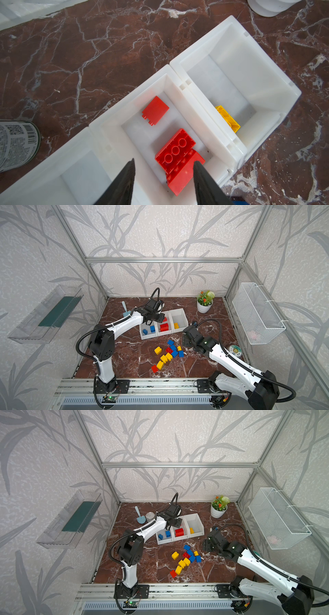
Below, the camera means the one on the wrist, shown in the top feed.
sideways offset of the small red brick at 155,110 from fingertips	Left: 1.3cm.
remaining stroke from the jaw tips to the small red brick at 155,110	11.2cm.
